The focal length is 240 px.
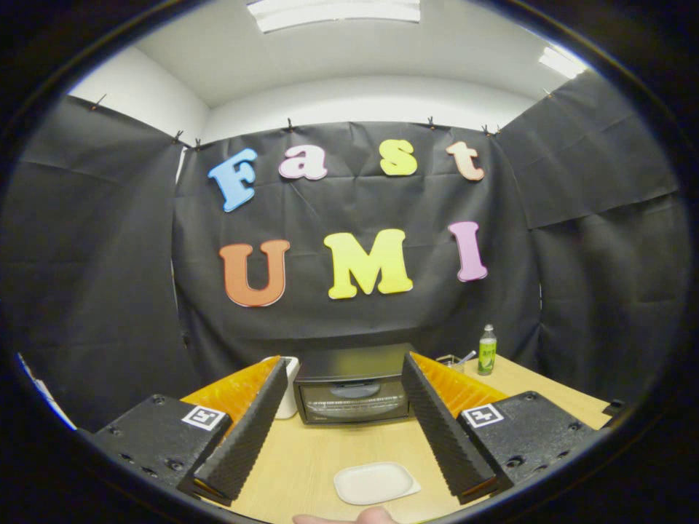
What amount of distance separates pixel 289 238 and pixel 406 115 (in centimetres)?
112.2

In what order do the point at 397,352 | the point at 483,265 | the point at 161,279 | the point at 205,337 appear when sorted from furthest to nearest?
the point at 483,265 > the point at 205,337 > the point at 161,279 > the point at 397,352

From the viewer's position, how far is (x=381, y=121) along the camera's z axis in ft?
3.65

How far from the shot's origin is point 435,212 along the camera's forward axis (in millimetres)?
1004

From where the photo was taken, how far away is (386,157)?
1.05m

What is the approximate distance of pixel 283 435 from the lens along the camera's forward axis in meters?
0.40

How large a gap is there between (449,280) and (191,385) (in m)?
1.27

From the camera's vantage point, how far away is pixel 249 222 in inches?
37.14

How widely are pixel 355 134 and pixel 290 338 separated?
1.16m

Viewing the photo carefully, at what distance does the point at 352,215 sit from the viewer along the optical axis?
991mm

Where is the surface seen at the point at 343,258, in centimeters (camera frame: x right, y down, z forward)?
(-2.5, -1.5, 94.9)

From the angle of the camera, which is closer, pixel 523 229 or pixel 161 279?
pixel 161 279

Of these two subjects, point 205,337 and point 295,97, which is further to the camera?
point 295,97

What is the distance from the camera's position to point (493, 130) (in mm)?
1140

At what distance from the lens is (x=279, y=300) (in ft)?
2.91

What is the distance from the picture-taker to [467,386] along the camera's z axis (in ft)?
0.29

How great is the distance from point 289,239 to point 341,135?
693 mm

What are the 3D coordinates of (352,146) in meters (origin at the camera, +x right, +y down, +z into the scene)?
(0.015, -0.667, 1.045)

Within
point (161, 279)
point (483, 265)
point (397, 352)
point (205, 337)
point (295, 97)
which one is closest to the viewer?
point (397, 352)

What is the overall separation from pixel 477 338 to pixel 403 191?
0.85 m

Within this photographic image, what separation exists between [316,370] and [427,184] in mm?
1019

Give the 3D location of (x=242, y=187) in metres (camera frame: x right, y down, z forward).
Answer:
(-0.501, -0.404, 0.963)

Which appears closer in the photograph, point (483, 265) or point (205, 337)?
point (205, 337)
